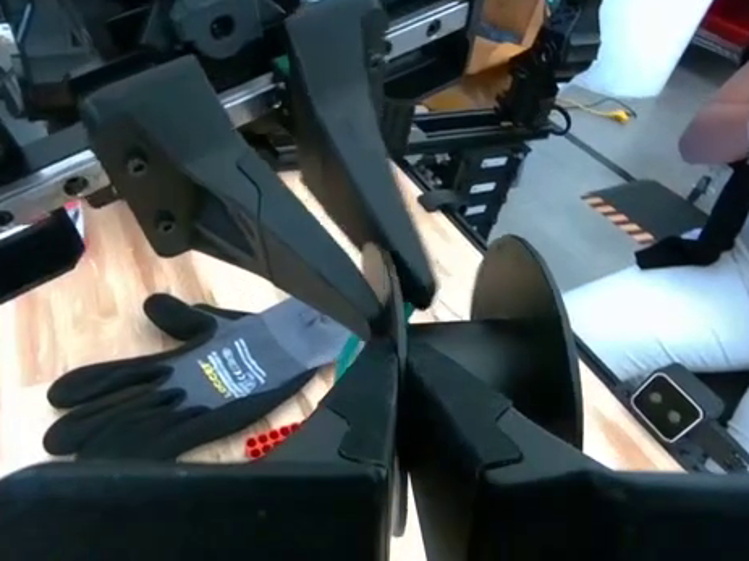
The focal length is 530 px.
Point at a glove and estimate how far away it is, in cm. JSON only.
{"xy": [156, 404], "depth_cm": 35.3}
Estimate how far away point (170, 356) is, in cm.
38.3
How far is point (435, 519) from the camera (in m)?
0.08
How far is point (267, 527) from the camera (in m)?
0.04
